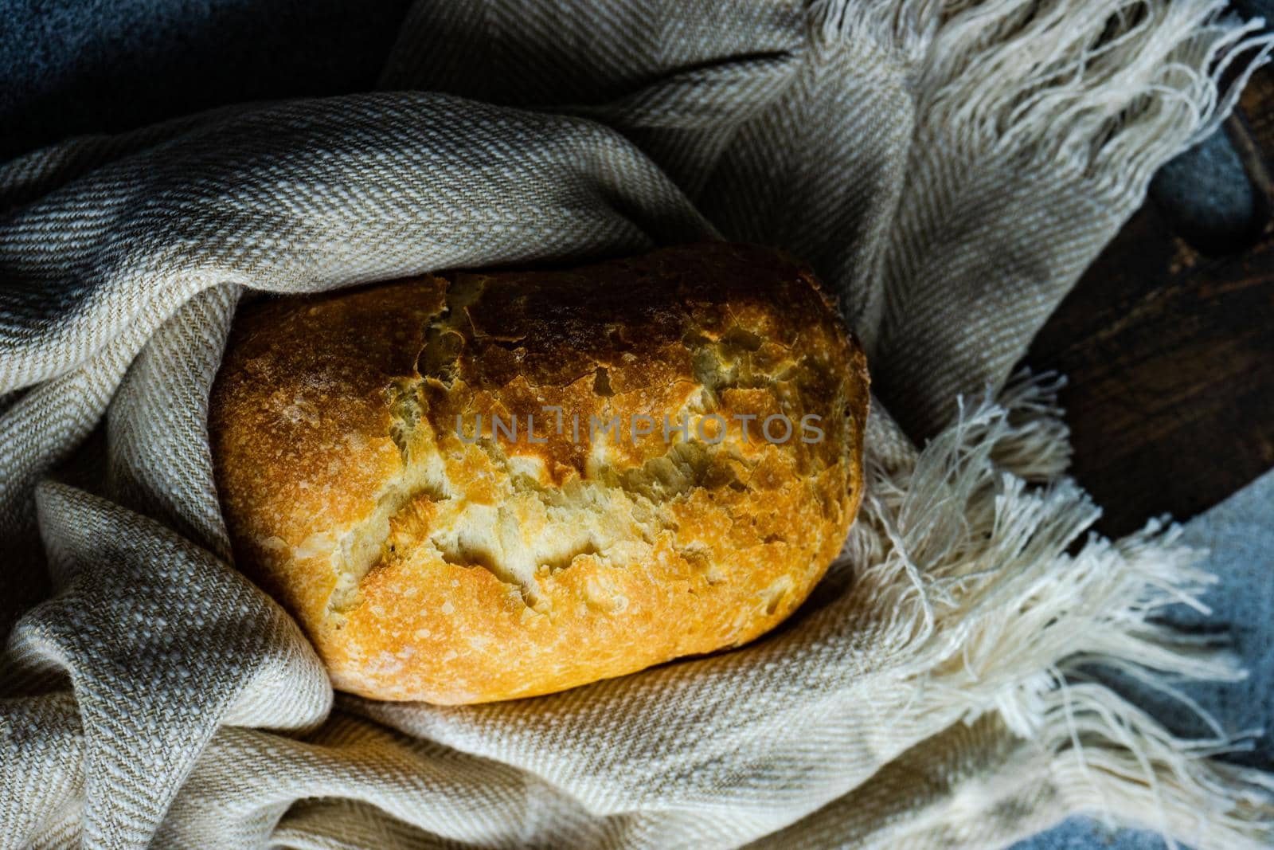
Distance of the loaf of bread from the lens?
0.449 m
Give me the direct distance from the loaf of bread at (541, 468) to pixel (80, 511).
0.151 m
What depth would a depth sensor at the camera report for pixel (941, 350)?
0.574 m
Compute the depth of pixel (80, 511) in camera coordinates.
0.454 m
